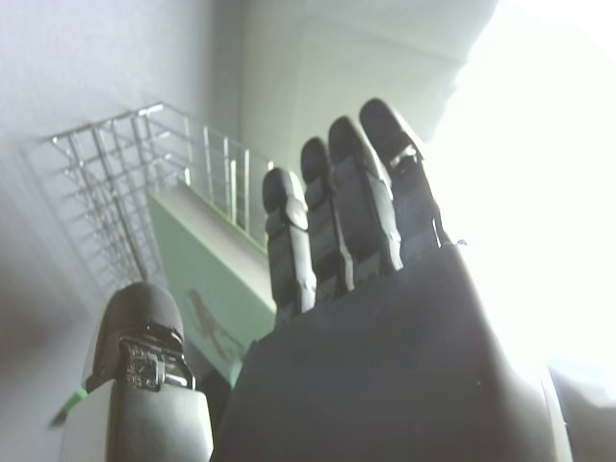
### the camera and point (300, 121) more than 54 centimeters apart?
No

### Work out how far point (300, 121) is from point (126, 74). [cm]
20.0 centimeters

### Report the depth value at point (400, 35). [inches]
12.9 inches

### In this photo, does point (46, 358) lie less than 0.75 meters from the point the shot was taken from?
Yes

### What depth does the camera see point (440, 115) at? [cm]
36.3 centimeters

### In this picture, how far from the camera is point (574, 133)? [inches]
13.4 inches

